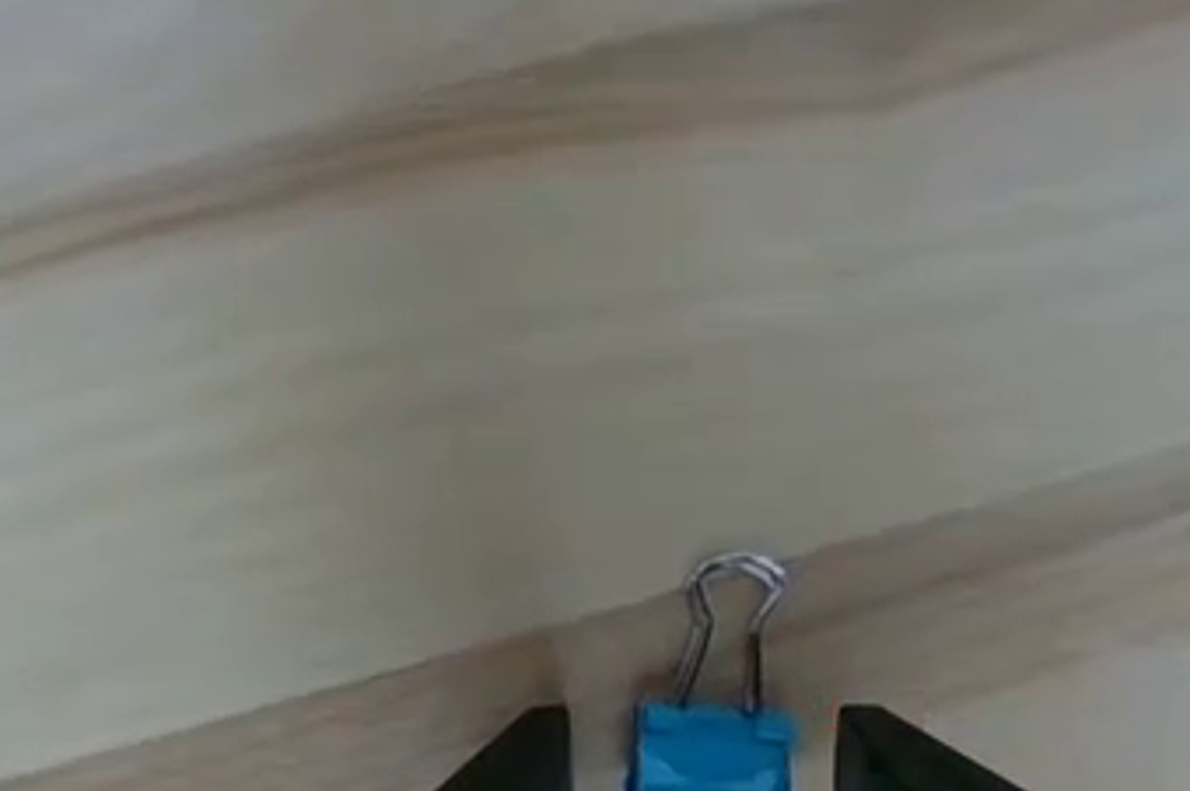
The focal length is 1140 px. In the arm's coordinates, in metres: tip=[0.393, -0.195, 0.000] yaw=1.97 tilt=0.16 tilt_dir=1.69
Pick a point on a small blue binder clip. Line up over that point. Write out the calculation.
Small blue binder clip: at (715, 757)
Where the gripper would land: (701, 745)
Offset right in the picture ≈ 0.001 m
Offset up in the picture ≈ 0.001 m
Picture right, in the arm's axes = (cos(yaw), sin(yaw)) = (cos(1.97), sin(1.97)) = (-0.389, 0.921)
Picture up, in the arm's axes = (-sin(yaw), cos(yaw)) = (-0.921, -0.389)
Move = offset right × picture right + offset up × picture up = 0.001 × (-0.389, 0.921) + 0.001 × (-0.921, -0.389) = (-0.001, 0.001) m
Goal = tip + move = (0.393, -0.195) + (-0.001, 0.001) = (0.392, -0.194) m
Length of the move = √((-0.001)² + 0.001²) = 0.001 m
Lined up already (within 0.02 m)? 0.001 < 0.02, so yes
